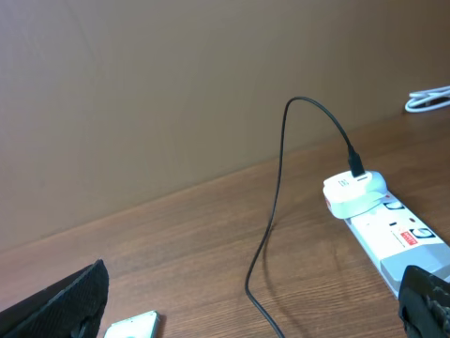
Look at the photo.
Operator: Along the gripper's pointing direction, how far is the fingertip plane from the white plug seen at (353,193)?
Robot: 0.225 metres
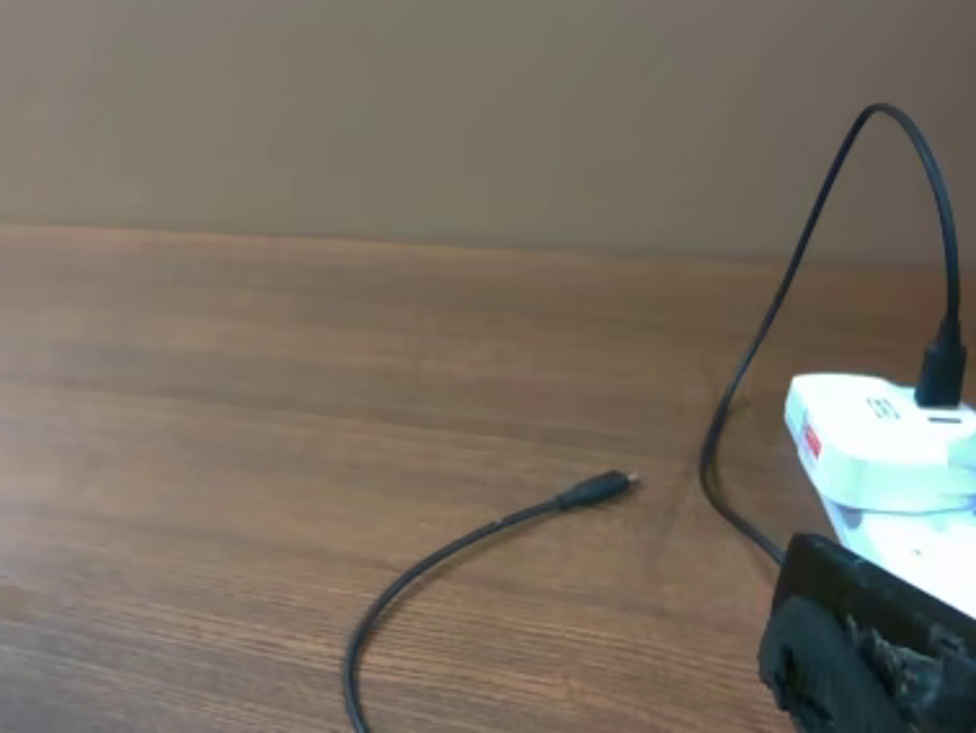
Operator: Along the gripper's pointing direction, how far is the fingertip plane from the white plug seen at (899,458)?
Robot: 0.183 metres
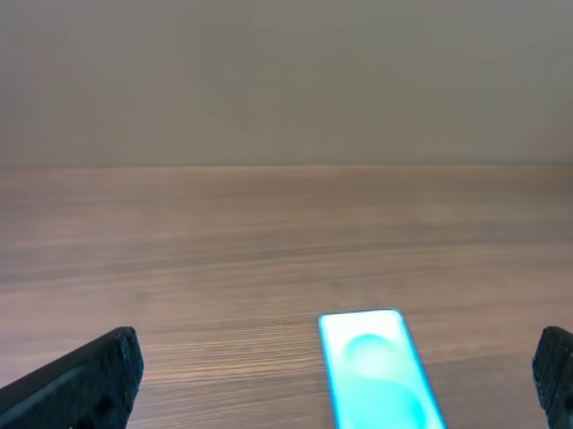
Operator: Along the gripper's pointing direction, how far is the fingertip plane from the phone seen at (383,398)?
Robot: 0.119 metres
